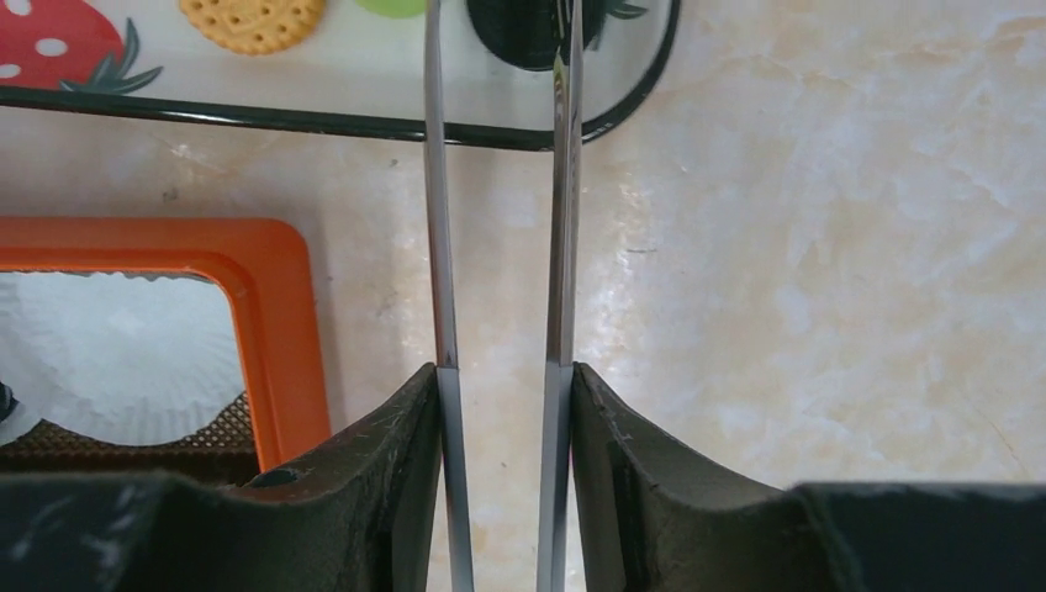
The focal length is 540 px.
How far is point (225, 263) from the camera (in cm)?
16.0
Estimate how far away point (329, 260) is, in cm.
21.5
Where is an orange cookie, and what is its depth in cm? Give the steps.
Position in the image: (255, 27)
Opposite edges: (195, 27), (313, 27)
Span in pixels = 313 - 195 = 118 px
Actual span ≈ 3.9 cm
Distance from the camera = focal length · actual span / span in pixels = 540 · 3.9 / 118 = 17.8 cm
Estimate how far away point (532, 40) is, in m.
0.18
